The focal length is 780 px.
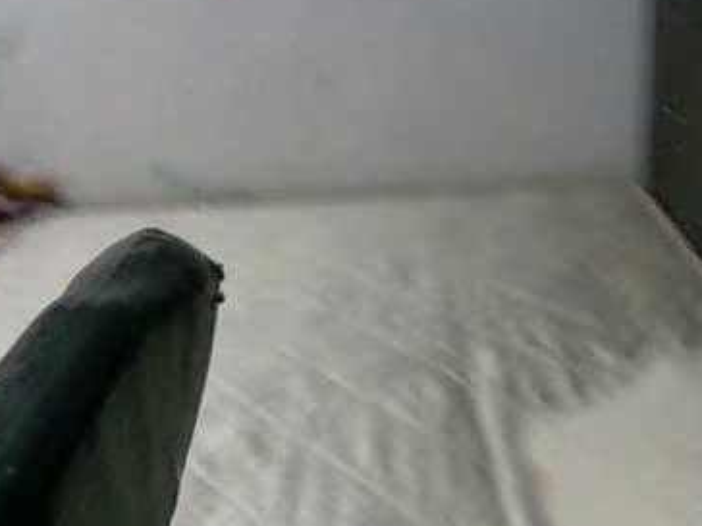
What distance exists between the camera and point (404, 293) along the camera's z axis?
105.5cm

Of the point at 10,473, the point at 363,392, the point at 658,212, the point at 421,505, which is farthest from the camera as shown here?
the point at 658,212

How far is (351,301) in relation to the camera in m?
1.055

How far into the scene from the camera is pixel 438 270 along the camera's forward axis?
110.3 cm

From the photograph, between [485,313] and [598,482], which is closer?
[598,482]

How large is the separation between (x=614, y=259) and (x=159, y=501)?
106.1 centimetres

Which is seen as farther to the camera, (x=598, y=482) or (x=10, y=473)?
(x=598, y=482)

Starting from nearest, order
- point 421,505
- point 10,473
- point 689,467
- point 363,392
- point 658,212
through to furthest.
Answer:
point 10,473, point 689,467, point 421,505, point 363,392, point 658,212

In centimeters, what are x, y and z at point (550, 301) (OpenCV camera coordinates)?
(25.6, 5.0, 99.5)

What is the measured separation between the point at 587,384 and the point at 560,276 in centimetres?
24.6

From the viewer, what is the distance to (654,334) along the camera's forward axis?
2.950 feet

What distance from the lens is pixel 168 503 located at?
90mm

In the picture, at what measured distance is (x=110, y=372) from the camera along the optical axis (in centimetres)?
7.0

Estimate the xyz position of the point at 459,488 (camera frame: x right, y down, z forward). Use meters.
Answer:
(0.100, 0.205, 0.717)

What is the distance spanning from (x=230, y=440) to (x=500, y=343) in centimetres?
32.8

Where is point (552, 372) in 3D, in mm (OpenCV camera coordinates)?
(223, 121, 860)

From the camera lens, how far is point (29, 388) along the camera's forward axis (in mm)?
66

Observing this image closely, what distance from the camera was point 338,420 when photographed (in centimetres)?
82.4

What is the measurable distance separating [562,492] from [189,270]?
1.635 ft

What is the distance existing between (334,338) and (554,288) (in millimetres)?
298

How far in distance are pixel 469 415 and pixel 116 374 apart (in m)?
0.768

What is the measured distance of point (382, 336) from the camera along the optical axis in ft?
3.166

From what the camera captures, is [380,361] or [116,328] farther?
[380,361]
